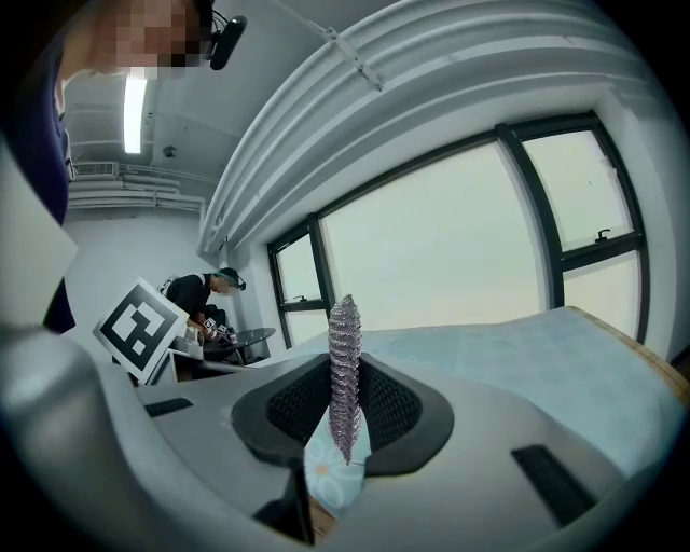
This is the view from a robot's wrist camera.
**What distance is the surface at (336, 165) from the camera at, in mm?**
1014

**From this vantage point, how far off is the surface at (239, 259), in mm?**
2253

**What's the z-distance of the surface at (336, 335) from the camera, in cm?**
8.7

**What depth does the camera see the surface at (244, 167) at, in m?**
0.967

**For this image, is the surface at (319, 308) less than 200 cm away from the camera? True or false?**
true

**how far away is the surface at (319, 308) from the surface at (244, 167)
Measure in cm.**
144.2

